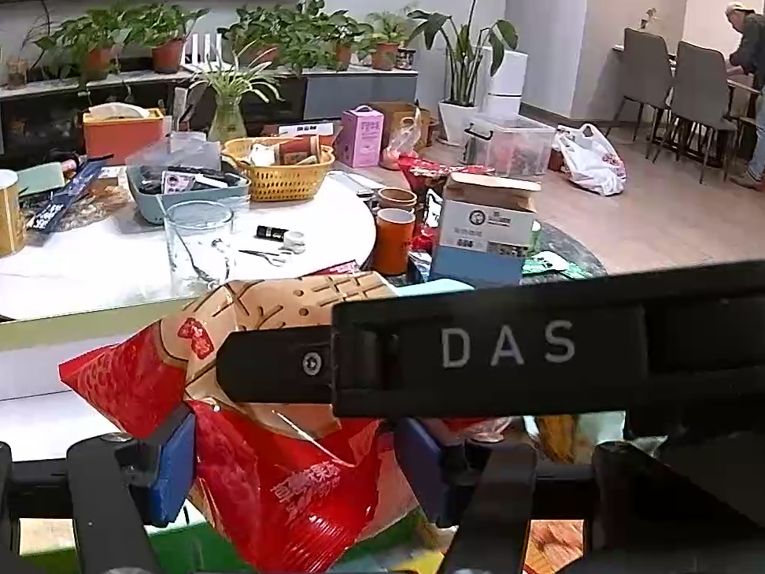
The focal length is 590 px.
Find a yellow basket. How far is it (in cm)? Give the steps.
Pixel: (269, 180)
Edge pixels: (239, 170), (330, 167)
Apparent span = √((330 − 239)² + (170 − 167)²) = 91 px
True span ≈ 16.2 cm
Distance = focal length × true span / apparent span = 590 × 16.2 / 91 = 105.0 cm
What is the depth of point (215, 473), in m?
0.137
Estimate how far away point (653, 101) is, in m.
3.599
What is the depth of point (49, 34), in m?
2.112
